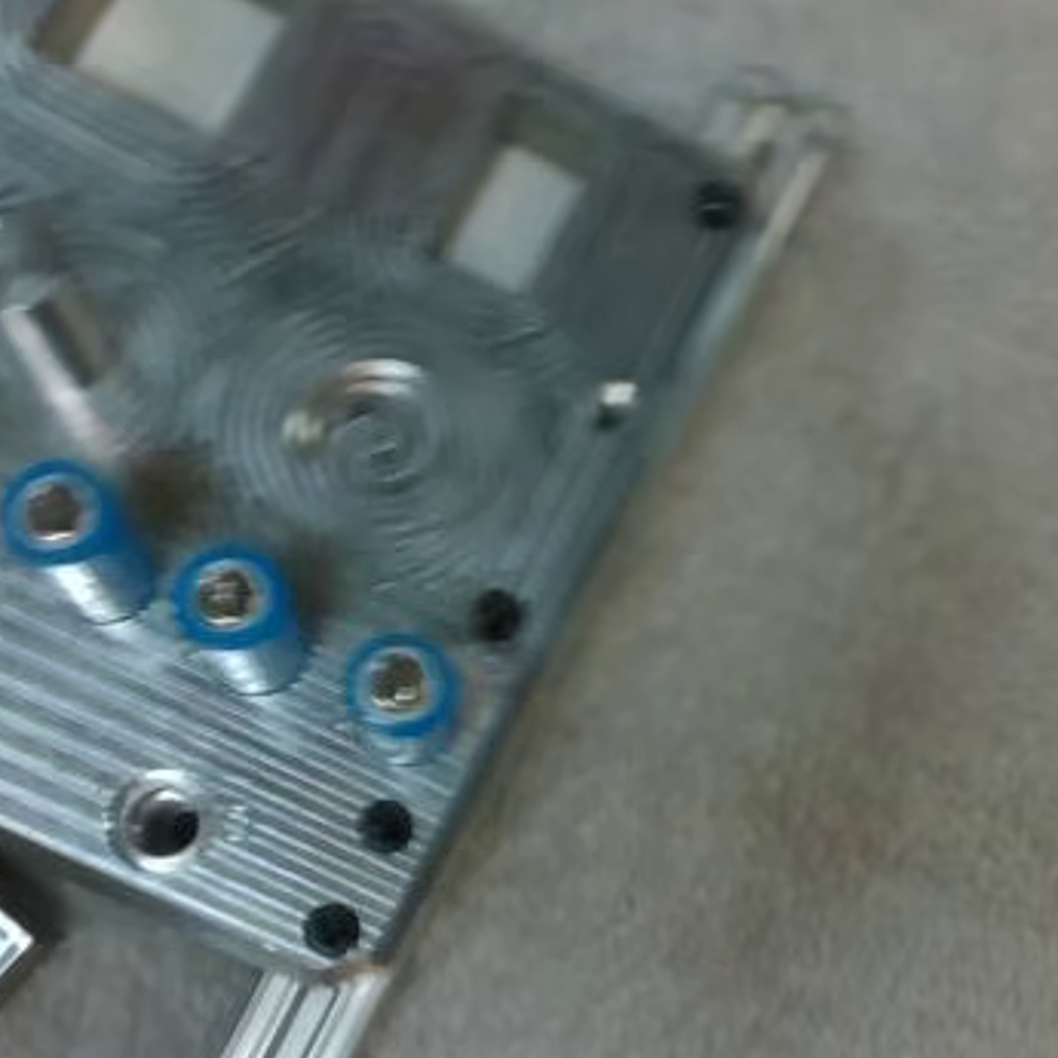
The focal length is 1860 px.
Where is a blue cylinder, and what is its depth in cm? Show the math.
Pixel: (237, 611)
Endpoints: (194, 644), (293, 594)
Span in pixels = √((293 − 194)² + (644 − 594)²) = 111 px
Actual span ≈ 1.8 cm
Distance from the camera = focal length × actual span / span in pixels = 1860 × 1.8 / 111 = 30.2 cm
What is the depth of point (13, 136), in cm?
35.9
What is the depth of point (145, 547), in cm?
34.2
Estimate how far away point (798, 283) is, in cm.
44.1
